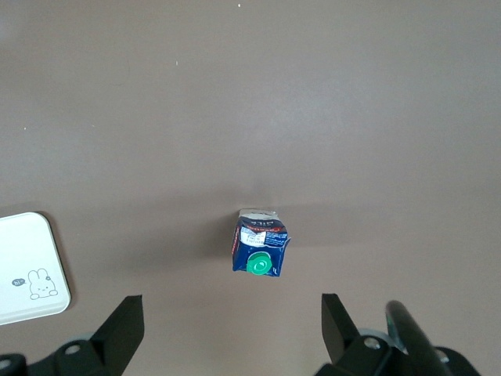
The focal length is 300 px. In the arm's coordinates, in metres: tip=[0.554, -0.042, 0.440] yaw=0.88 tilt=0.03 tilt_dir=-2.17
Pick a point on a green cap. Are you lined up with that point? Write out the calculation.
Green cap: at (260, 265)
Going straight down, the gripper lands at: (252, 192)
Gap right in the picture ~ 0.015 m
Gap up in the picture ~ -0.073 m
Picture right, in the arm's axes = (cos(yaw), sin(yaw)) = (cos(0.88), sin(0.88)) = (0.637, 0.771)
Picture up, in the arm's axes = (-sin(yaw), cos(yaw)) = (-0.771, 0.637)
Move = gap right * picture right + gap up * picture up = 0.015 * (0.637, 0.771) + (-0.073) * (-0.771, 0.637) = (0.066, -0.035) m
Target = tip + move = (0.554, -0.042) + (0.066, -0.035) = (0.620, -0.077) m
Distance to move = sqrt(0.066**2 + (-0.035)**2) = 0.075 m
Lined up (within 0.02 m)? 0.075 >= 0.02, so no
